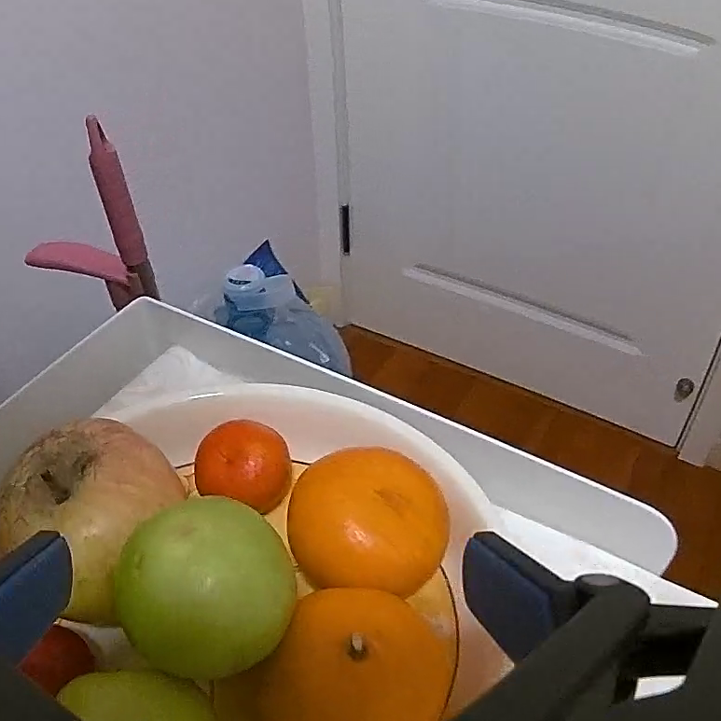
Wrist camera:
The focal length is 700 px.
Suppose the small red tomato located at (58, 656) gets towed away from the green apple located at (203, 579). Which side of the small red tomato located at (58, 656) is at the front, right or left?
Left
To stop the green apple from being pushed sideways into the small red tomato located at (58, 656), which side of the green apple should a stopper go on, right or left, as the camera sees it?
Left
